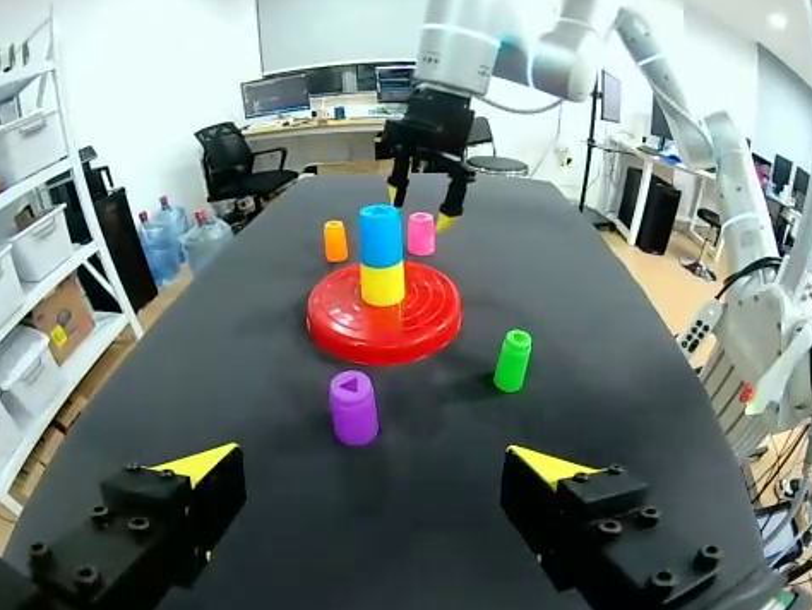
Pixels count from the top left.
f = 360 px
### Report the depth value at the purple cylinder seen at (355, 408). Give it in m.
~0.254 meters

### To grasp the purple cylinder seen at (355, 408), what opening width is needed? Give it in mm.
~35 millimeters

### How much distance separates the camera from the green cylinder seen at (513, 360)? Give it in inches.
~11.4 inches

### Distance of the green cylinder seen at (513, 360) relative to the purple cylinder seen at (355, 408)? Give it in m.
~0.139 meters

